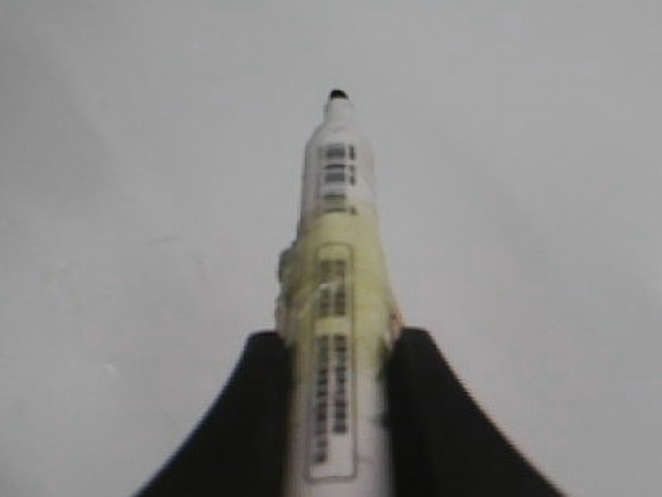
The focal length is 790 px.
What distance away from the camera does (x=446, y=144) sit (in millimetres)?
330

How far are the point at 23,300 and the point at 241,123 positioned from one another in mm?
124

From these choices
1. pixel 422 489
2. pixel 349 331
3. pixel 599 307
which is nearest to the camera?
pixel 422 489

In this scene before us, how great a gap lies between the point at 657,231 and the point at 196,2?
9.29 inches

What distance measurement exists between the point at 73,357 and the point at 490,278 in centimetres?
17.8

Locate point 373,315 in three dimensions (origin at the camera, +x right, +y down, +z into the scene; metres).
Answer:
(0.006, 0.009, 0.113)

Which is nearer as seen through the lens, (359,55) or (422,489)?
(422,489)

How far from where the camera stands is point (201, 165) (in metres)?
0.355

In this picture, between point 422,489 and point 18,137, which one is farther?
point 18,137

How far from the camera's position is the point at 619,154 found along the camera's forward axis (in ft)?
1.022

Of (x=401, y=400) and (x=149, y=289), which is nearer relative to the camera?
(x=401, y=400)

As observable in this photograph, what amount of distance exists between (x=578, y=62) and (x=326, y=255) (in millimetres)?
243

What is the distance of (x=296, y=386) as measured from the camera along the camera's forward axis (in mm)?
104

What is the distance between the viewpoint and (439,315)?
12.34 inches

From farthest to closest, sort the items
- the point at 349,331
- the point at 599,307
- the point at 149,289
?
the point at 149,289
the point at 599,307
the point at 349,331

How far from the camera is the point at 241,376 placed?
0.100m

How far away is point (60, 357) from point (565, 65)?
0.247 meters

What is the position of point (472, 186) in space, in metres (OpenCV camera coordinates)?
(0.058, -0.026, 0.323)

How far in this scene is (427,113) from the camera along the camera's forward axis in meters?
0.336

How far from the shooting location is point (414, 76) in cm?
34.2

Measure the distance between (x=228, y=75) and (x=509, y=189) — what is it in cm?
14.1

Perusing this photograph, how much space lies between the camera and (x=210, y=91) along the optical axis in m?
0.364

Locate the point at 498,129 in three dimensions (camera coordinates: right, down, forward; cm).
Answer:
(7.0, -5.0, 32.6)
